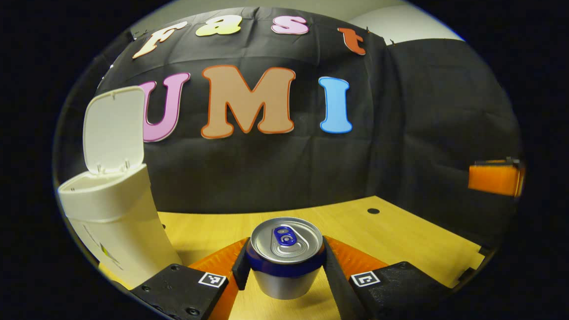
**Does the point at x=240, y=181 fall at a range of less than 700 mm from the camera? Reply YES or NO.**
YES

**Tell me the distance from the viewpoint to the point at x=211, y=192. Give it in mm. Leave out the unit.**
538

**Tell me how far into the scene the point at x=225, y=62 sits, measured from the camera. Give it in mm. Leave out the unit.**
445

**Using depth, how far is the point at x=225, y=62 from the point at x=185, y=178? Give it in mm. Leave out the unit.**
514

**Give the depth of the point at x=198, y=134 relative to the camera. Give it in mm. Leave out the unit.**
476

